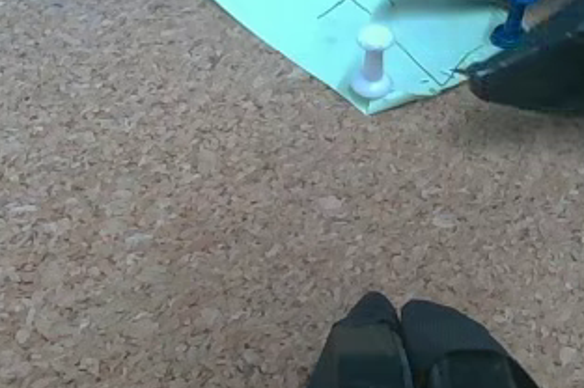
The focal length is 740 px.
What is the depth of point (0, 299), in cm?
10.4
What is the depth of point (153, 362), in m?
0.100
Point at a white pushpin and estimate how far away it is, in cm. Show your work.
Location: (370, 83)
Edge pixels: (370, 99), (373, 25)
Apparent span = sqrt((373 - 370)^2 + (99 - 25)^2) = 74 px
Real span ≈ 1.4 cm
Distance = focal length * real span / apparent span = 740 * 1.4 / 74 = 14.0 cm
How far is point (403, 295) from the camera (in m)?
0.112
